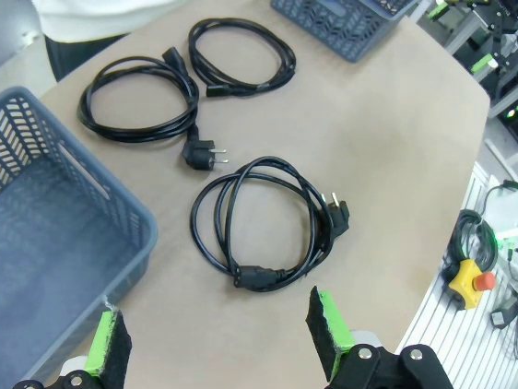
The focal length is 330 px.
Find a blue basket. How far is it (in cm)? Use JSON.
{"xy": [41, 235], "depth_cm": 34.8}
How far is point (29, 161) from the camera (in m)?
0.361
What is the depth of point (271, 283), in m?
0.358
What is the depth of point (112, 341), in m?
0.117
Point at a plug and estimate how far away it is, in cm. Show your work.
Location: (199, 152)
Edges: (190, 166), (212, 141)
Span in pixels = sqrt((212 - 190)^2 + (166 - 141)^2) = 33 px
Physical span: about 4.1 cm
Depth = focal length * physical span / span in pixels = 330 * 4.1 / 33 = 41.0 cm
